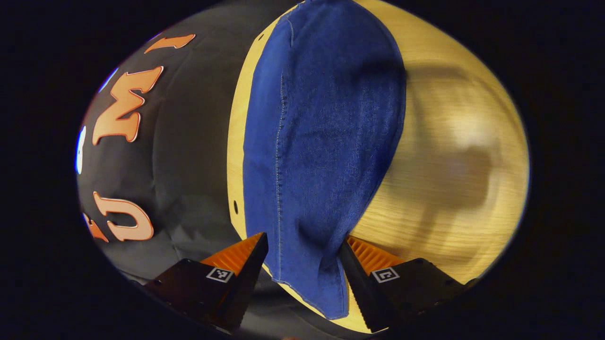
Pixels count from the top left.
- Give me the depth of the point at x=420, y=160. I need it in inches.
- 3.4 in
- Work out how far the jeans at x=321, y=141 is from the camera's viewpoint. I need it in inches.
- 6.2 in
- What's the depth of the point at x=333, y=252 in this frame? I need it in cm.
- 14.1 cm
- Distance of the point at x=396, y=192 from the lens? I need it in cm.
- 10.3 cm
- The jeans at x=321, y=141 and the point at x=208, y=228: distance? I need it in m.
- 0.718 m
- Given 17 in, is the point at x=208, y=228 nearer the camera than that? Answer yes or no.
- no
